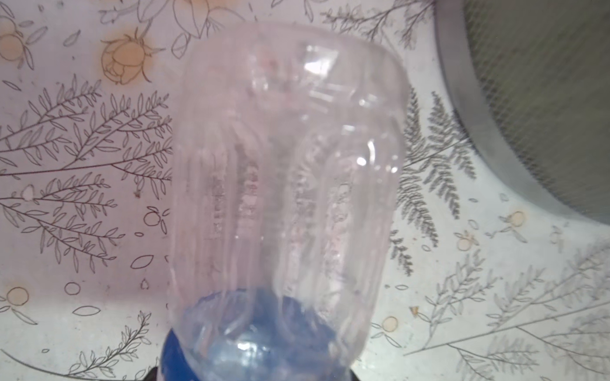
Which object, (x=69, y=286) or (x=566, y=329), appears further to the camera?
(x=566, y=329)

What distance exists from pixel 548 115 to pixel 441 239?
0.065m

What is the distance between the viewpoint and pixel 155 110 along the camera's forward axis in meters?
0.123

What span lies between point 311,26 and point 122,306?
5.86 inches

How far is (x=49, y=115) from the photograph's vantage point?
10.9 cm

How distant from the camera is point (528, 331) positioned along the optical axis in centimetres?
18.7

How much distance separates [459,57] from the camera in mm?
152

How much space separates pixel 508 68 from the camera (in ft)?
0.446

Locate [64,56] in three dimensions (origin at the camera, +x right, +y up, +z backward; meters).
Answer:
(-0.101, 0.053, -0.111)

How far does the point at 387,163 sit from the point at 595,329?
0.533ft

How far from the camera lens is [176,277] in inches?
4.92

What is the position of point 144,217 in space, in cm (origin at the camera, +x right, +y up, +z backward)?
(-7.2, -1.1, -12.1)

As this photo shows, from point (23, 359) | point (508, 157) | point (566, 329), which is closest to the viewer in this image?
point (23, 359)

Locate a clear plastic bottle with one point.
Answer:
(280,193)

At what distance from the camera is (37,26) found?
0.108 meters

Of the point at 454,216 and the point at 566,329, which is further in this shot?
the point at 566,329

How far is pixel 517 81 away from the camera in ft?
0.443

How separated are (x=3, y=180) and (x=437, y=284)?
0.695ft
